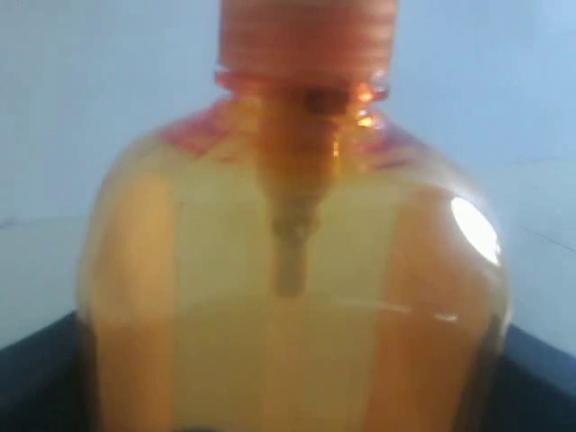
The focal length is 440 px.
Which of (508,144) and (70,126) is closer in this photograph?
(70,126)

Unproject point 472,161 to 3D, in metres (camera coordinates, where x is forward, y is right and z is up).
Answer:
(0.803, 0.336, 0.062)

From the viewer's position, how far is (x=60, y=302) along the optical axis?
37.6 cm

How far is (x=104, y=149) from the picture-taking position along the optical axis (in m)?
0.497

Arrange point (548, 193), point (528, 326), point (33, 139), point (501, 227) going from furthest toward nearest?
point (548, 193) > point (501, 227) > point (33, 139) > point (528, 326)

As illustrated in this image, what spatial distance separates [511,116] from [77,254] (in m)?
0.735

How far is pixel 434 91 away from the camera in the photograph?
696 mm

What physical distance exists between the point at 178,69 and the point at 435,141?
17.47 inches

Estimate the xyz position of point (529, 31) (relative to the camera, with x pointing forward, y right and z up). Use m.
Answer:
(0.737, 0.401, 0.272)

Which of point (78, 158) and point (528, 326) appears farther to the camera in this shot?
point (78, 158)

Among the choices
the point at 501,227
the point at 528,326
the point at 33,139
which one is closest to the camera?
the point at 528,326

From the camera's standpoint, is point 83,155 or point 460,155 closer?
point 83,155

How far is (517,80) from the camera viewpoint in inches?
30.35

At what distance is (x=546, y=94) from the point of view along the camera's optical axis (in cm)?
82.2

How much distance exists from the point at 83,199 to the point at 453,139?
0.582 metres

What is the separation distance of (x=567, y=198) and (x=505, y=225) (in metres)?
0.196

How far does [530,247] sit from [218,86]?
41.8 centimetres

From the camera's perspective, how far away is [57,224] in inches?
19.88

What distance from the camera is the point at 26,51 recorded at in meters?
0.426

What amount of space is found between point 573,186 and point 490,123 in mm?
174

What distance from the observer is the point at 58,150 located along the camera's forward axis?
0.475 meters

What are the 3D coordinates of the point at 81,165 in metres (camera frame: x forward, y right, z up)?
(0.492, -0.226, 0.034)

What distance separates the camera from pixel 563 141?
90.3cm
